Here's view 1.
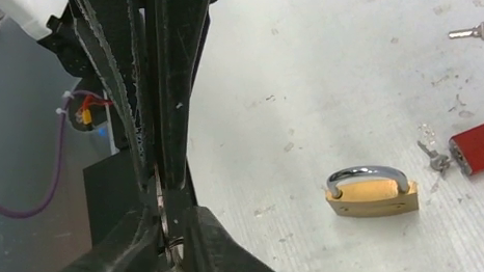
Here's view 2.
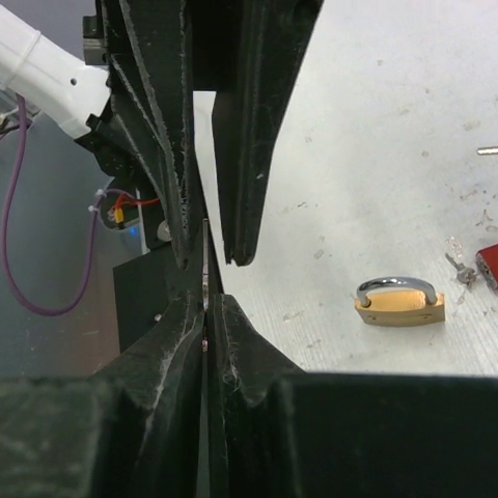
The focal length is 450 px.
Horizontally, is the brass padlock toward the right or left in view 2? right
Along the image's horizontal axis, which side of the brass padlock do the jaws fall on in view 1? left
